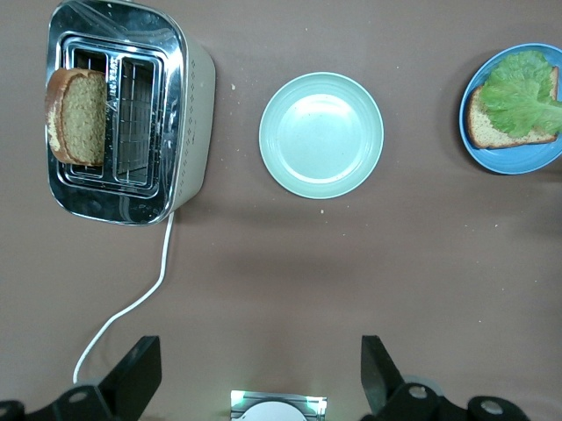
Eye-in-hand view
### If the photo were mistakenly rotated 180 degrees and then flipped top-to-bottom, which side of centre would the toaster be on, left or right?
right

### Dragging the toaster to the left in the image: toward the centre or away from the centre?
away from the centre

